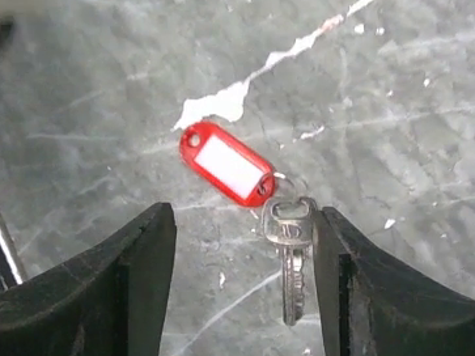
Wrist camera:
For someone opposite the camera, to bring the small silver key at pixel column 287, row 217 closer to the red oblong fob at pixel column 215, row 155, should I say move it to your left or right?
right
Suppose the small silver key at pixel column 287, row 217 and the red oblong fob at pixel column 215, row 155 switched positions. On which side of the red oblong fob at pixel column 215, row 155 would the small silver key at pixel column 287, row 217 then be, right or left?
left
